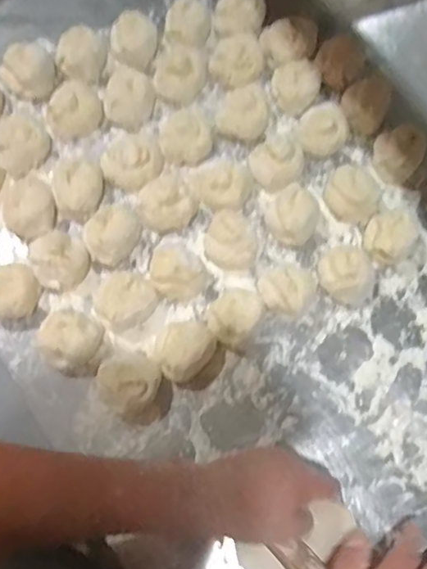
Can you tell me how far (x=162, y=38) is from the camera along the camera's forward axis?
0.611m

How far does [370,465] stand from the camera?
0.471 metres

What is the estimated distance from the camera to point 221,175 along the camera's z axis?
1.765 ft

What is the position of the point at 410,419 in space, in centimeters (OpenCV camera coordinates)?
(18.5, 12.8, 48.3)

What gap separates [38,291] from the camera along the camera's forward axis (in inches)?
20.84

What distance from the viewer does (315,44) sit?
582 mm

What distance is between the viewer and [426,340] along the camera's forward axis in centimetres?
50.7

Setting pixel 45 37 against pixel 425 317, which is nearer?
pixel 425 317

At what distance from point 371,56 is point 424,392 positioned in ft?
1.187

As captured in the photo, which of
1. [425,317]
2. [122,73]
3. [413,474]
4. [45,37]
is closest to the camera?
[413,474]

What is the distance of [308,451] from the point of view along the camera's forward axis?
47.5 cm

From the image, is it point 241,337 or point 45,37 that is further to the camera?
point 45,37

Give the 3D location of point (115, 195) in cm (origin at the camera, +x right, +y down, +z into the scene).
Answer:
(-9.9, -8.9, 56.3)

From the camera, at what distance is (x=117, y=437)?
485 mm

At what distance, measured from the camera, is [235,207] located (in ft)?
1.802

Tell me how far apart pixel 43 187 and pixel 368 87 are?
34.3 cm

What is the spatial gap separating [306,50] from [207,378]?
0.357 m

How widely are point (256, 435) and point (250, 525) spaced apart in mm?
116

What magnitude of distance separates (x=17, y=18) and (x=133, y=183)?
0.798ft

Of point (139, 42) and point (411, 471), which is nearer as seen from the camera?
point (411, 471)

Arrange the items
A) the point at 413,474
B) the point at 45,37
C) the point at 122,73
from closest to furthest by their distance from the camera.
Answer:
the point at 413,474 < the point at 122,73 < the point at 45,37

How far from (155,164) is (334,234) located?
0.195m

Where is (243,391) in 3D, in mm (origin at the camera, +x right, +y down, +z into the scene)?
(28, 101, 493)
